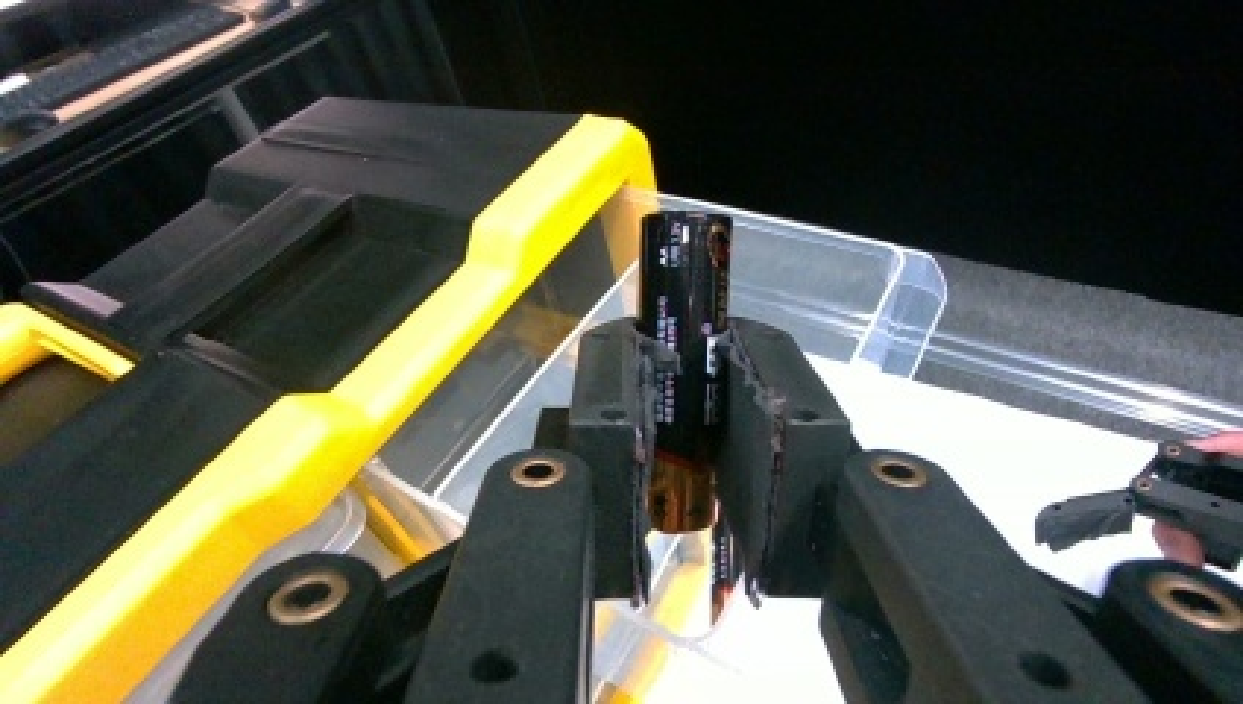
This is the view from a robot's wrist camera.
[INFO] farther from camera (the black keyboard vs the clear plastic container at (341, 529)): the black keyboard
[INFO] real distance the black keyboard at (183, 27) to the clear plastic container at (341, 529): 137.9 cm
